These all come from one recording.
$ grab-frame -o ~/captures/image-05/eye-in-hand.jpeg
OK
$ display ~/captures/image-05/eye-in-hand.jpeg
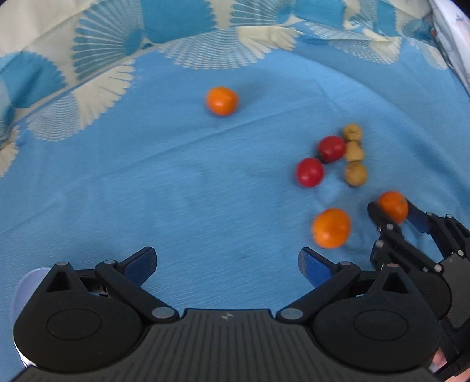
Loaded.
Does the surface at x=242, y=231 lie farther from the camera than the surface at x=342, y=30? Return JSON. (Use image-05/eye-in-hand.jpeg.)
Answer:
{"value": false}
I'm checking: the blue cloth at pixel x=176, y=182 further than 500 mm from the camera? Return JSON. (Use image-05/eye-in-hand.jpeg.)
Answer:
{"value": false}
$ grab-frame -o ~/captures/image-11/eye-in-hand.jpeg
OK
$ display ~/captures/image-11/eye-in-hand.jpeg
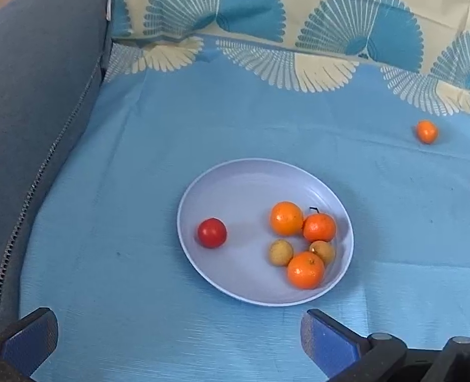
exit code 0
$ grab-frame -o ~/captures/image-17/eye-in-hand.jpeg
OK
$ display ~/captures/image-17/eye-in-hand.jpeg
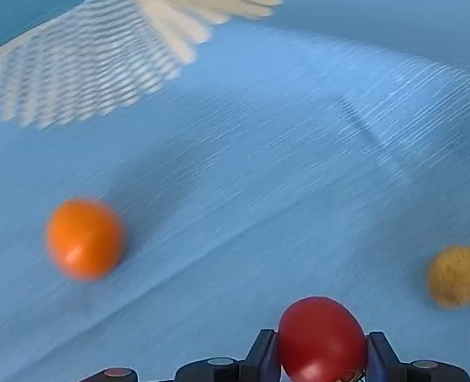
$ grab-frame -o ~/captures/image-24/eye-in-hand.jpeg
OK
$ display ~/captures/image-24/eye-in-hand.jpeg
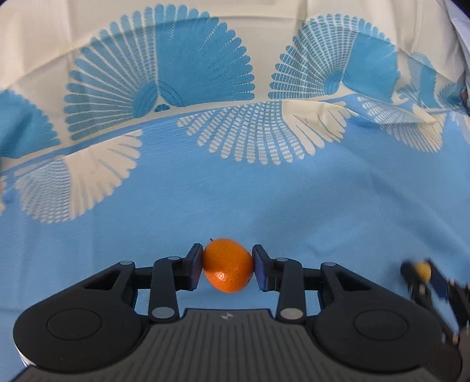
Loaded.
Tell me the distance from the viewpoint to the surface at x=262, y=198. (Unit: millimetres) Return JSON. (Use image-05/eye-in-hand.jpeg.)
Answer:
{"value_mm": 213}
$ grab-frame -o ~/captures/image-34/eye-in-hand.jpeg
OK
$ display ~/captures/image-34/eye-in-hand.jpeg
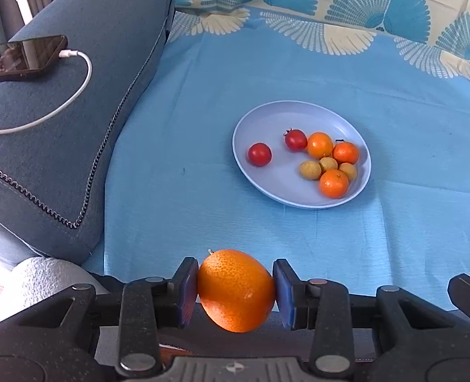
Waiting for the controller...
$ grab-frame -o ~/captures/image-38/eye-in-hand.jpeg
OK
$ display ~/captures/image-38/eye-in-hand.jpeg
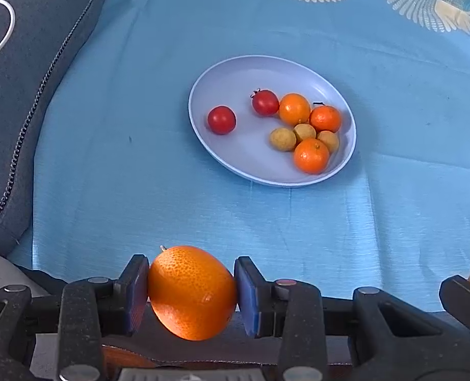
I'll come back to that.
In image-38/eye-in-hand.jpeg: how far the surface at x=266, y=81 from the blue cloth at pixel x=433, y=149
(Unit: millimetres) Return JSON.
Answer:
{"value_mm": 243}
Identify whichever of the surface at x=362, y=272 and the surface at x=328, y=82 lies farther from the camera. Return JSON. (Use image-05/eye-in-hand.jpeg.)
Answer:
{"value": "surface at x=328, y=82"}
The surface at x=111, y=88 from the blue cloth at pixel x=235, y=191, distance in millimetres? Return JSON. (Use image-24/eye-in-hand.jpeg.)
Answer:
{"value_mm": 204}
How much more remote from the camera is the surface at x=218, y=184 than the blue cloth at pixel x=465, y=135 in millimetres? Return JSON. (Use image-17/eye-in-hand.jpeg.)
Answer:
{"value_mm": 30}
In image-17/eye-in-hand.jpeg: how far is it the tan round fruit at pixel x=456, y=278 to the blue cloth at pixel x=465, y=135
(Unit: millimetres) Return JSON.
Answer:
{"value_mm": 70}
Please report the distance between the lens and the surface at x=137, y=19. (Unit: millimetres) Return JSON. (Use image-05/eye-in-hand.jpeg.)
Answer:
{"value_mm": 250}
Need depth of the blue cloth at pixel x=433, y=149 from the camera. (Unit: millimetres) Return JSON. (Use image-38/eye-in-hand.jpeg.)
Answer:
{"value_mm": 460}
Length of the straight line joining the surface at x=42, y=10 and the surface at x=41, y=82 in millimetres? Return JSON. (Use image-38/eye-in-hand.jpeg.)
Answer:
{"value_mm": 84}
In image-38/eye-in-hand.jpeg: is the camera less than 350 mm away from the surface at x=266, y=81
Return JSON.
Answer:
{"value": false}
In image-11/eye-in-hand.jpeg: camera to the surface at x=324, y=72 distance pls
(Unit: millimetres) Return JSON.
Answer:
{"value_mm": 648}
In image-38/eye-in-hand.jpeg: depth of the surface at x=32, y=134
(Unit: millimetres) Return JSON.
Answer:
{"value_mm": 350}
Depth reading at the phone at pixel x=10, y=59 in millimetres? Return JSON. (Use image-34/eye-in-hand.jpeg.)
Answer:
{"value_mm": 302}
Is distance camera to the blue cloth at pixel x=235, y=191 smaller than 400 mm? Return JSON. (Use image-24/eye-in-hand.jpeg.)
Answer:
{"value": true}
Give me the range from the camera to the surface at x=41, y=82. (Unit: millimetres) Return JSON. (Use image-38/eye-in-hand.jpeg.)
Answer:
{"value_mm": 376}
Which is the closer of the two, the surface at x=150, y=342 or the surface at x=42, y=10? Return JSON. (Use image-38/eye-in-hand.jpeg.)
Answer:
{"value": "surface at x=150, y=342"}
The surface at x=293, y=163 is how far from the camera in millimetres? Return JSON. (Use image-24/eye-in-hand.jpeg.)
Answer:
{"value_mm": 238}
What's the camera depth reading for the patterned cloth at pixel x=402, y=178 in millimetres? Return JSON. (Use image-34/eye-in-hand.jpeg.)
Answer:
{"value_mm": 448}
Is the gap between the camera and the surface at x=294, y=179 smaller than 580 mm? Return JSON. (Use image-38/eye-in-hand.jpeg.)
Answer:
{"value": true}
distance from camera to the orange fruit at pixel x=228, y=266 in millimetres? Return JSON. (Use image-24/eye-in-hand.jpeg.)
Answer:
{"value_mm": 126}
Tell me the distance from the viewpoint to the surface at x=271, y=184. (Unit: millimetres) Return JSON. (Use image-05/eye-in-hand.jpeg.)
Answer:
{"value_mm": 218}
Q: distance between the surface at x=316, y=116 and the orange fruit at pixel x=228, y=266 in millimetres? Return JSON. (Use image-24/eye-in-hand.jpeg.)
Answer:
{"value_mm": 233}
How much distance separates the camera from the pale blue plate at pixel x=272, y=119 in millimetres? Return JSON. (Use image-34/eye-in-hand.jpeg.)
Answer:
{"value_mm": 486}
